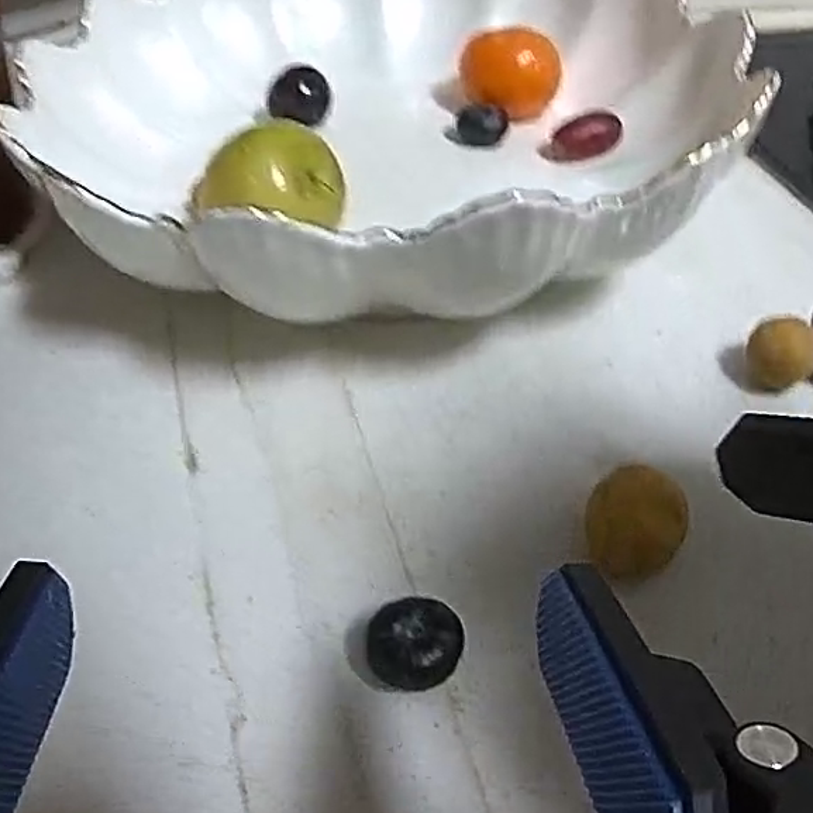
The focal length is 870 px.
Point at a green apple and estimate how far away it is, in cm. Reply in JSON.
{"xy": [278, 166], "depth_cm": 26.9}
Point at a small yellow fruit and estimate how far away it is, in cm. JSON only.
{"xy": [637, 510], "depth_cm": 18.9}
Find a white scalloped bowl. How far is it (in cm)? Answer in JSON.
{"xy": [450, 230], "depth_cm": 20.3}
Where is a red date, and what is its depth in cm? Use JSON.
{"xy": [591, 134], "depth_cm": 32.3}
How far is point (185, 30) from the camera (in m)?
0.385
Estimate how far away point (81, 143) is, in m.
0.322
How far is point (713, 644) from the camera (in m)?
0.180
